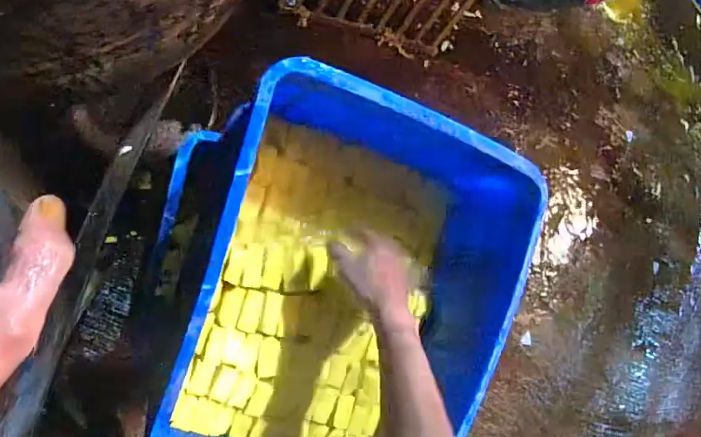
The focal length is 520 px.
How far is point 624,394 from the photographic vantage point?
171.5 cm

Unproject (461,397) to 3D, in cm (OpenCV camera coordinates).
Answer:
(14.9, 21.7, 61.6)

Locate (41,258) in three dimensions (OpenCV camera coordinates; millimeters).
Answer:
(-105, 12, 152)

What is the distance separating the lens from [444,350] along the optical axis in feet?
2.204

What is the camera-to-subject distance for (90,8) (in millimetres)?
274

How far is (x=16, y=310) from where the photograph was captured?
140 millimetres

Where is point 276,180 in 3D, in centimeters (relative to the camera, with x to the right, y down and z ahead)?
(-9.4, -5.0, 65.8)

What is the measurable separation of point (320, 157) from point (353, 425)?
0.370 m

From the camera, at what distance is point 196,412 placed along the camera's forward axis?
60.7 centimetres

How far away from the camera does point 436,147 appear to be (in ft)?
2.252

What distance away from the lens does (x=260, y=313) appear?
0.637m

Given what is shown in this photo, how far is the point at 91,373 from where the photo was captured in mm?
1035

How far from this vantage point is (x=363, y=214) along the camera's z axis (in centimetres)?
70.5
